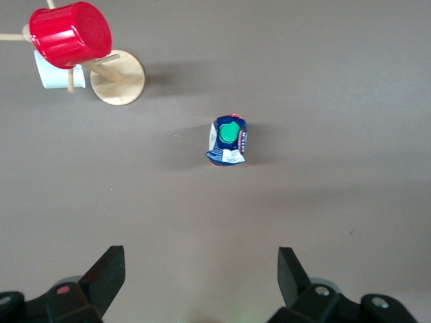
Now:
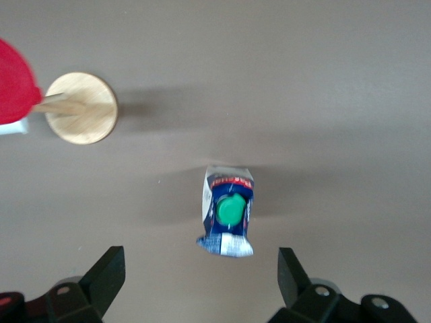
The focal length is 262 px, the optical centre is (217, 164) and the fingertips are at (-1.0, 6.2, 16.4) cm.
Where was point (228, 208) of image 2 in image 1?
[227, 129]
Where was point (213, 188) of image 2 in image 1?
[217, 120]
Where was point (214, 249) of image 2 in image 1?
[217, 160]
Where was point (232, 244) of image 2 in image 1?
[230, 155]
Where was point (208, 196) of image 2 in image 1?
[213, 137]
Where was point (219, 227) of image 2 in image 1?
[221, 144]
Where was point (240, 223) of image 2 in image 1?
[236, 140]
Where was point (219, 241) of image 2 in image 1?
[221, 153]
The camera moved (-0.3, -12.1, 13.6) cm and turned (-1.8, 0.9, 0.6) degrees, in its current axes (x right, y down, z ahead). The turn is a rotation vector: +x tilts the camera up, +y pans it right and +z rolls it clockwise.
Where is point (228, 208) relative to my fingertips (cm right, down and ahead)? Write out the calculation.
In image 1: (227, 129)
Lens distortion: small
With the camera's turn undone = (227, 129) rotated by (1.8, -0.9, -0.6) degrees = (223, 121)
Parallax in y = 121 − 208 = -87 px
Pixels from centre = 121 − 164 = -43 px
Depth = (focal length × move down − pixels from centre × move ahead) ÷ parallax = (262 × (-12.1) − (-43) × 13.6) ÷ (-87) = (-3170.2 − (-584.8)) ÷ (-87) = -2585.4 ÷ (-87) = 29.7 cm
Right of the camera = (x − centre x) × depth ÷ focal length = (228 − 217) × 29.7 ÷ 262 = 1.2 cm
Down from the camera = (y − centre y) × depth ÷ focal length = (208 − 164) × 29.7 ÷ 262 = 5.0 cm
From the fingertips = (right, down, depth) − fingertips = (1.2, 5.0, 29.7) − (-1.0, 6.2, 16.4) = (2.2, -1.2, 13.3) cm
If I closed now, would that point be between the fingertips? no
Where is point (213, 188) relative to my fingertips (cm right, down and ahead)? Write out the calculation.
In image 1: (217, 120)
Lens distortion: small
With the camera's turn undone = (217, 120) rotated by (1.8, -0.9, -0.6) degrees = (212, 112)
Parallax in y = 112 − 188 = -76 px
Pixels from centre = 112 − 164 = -52 px
Depth = (focal length × move down − pixels from centre × move ahead) ÷ parallax = (262 × (-12.1) − (-52) × 13.6) ÷ (-76) = (-3170.2 − (-707.2)) ÷ (-76) = -2463 ÷ (-76) = 32.4 cm
Right of the camera = (x − centre x) × depth ÷ focal length = (213 − 217) × 32.4 ÷ 262 = -0.5 cm
Down from the camera = (y − centre y) × depth ÷ focal length = (188 − 164) × 32.4 ÷ 262 = 3.0 cm
From the fingertips = (right, down, depth) − fingertips = (-0.5, 3.0, 32.4) − (-1.0, 6.2, 16.4) = (0.5, -3.2, 16.0) cm
If I closed now, would that point be between the fingertips? no
